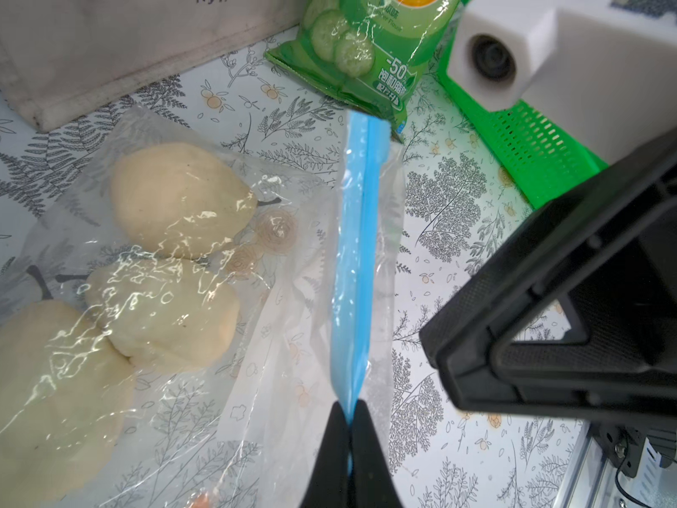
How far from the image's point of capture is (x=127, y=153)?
0.23 meters

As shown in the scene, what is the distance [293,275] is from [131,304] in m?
0.12

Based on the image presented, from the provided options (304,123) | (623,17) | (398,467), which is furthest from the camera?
(304,123)

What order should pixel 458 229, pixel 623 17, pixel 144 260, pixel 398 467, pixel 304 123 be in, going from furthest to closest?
pixel 458 229 → pixel 304 123 → pixel 398 467 → pixel 144 260 → pixel 623 17

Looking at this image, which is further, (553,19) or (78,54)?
(78,54)

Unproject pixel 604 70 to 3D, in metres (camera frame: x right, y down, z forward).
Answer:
(0.079, -0.051, 0.083)

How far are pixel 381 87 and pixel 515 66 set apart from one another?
0.678ft

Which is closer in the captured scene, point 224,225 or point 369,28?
point 224,225

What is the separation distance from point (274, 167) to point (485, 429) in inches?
12.45

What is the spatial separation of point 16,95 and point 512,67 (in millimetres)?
295

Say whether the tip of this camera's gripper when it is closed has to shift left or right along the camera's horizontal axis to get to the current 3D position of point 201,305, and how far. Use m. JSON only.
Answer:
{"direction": "left", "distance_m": 0.091}

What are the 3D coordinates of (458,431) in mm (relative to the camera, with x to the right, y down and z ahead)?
(113, 157, 269)

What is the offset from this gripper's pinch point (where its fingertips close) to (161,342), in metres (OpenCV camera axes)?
(-0.110, 0.000, 0.081)

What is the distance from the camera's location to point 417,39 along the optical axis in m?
0.26

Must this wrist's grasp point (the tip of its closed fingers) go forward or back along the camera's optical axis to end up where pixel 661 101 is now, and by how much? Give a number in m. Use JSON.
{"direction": "back", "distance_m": 0.019}

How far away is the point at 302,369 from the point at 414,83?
0.909 feet

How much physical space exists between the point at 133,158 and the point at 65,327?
0.10 m

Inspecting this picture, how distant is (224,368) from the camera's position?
21.7cm

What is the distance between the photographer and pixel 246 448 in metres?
0.21

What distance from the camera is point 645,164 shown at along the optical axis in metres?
0.07

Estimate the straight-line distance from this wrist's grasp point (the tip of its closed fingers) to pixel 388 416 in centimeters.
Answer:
18.1

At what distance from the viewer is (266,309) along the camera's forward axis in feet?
0.78

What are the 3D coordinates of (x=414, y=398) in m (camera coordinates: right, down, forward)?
(0.071, 0.125, 0.263)

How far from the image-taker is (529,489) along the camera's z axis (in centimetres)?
28.0

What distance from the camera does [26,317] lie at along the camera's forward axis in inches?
6.51

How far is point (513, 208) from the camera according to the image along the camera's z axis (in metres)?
0.38

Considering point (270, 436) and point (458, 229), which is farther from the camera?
point (458, 229)
